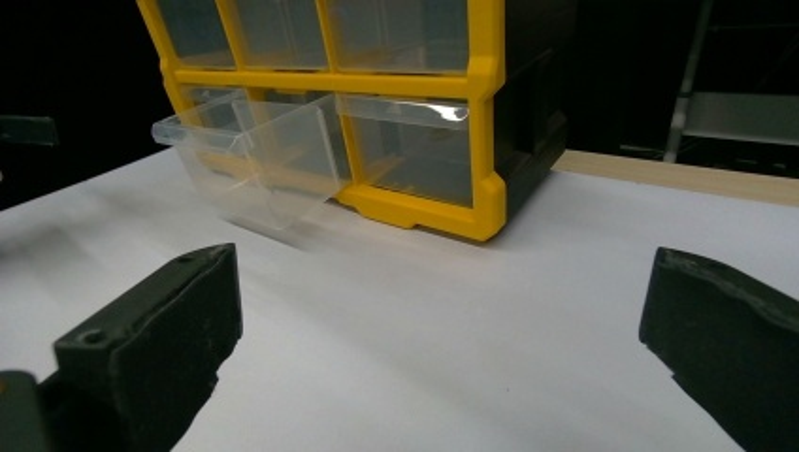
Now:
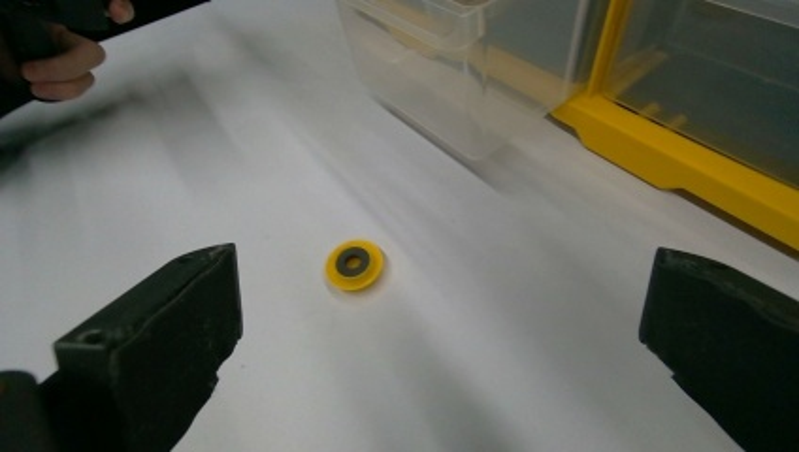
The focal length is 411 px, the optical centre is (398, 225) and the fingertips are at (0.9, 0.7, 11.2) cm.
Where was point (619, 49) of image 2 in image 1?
[362, 158]
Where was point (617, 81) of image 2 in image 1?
[371, 175]
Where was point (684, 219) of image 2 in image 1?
[422, 241]
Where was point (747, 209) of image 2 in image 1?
[448, 224]
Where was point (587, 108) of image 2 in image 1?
[356, 191]
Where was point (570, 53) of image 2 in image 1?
[330, 163]
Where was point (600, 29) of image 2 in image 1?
[344, 149]
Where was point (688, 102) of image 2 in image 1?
[414, 178]
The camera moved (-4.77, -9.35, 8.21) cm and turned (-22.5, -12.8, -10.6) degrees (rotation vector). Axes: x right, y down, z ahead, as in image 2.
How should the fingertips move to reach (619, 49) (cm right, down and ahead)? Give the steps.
In image 1: (362, 158)
Lens distortion: small
Without the rotation = (362, 158) rotated by (22.5, 12.8, 10.6) degrees = (489, -28)
Disparity in x = 489 − 619 = -130 px
Pixels from centre = 489 − 398 = 91 px
Depth = (focal length × move right − pixels from centre × move ahead) / disparity = (411 × (-4.77) − 91 × 8.21) / (-130) = (-1960.47 − 747.11) / (-130) = -2707.58 / (-130) = 20.8 cm
Right of the camera = (x − centre x) × depth / focal length = (619 − 398) × 20.8 / 411 = 11.2 cm
Down from the camera = (y − centre y) × depth / focal length = (49 − 225) × 20.8 / 411 = -8.9 cm
Offset = (right, down, depth) − fingertips = (11.2, -8.9, 20.8) − (0.9, 0.7, 11.2) = (10.3, -9.6, 9.6) cm
If I closed now, would that point be between the fingertips? no
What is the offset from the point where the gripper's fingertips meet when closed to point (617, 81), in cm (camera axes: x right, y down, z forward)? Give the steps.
In image 1: (371, 175)
Lens distortion: small
Without the rotation = (371, 175) rotated by (22.5, 12.8, 10.6) degrees = (495, -4)
Disparity in x = 495 − 617 = -122 px
Pixels from centre = 495 − 398 = 97 px
Depth = (focal length × move right − pixels from centre × move ahead) / disparity = (411 × (-4.77) − 97 × 8.21) / (-122) = (-1960.47 − 796.37) / (-122) = -2756.84 / (-122) = 22.6 cm
Right of the camera = (x − centre x) × depth / focal length = (617 − 398) × 22.6 / 411 = 12.0 cm
Down from the camera = (y − centre y) × depth / focal length = (81 − 225) × 22.6 / 411 = -7.9 cm
Offset = (right, down, depth) − fingertips = (12.0, -7.9, 22.6) − (0.9, 0.7, 11.2) = (11.1, -8.6, 11.4) cm
If I closed now, would that point be between the fingertips? no
